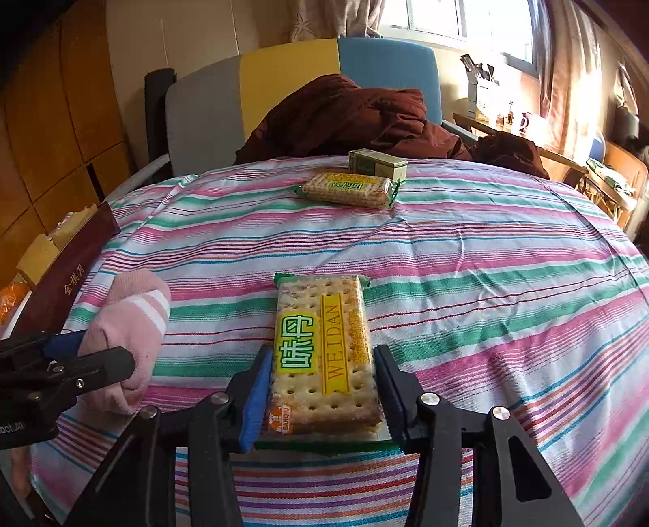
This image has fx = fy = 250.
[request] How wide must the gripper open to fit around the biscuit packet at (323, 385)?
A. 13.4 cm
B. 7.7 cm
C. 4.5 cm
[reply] C. 4.5 cm
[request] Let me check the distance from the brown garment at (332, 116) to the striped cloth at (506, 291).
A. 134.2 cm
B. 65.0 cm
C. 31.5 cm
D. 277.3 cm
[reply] C. 31.5 cm
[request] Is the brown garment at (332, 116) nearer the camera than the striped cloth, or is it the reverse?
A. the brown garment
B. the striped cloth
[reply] B. the striped cloth
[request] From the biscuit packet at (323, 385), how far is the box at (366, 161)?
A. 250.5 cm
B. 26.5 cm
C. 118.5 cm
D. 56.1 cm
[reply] B. 26.5 cm
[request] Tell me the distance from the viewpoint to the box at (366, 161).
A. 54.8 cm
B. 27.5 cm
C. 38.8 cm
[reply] B. 27.5 cm
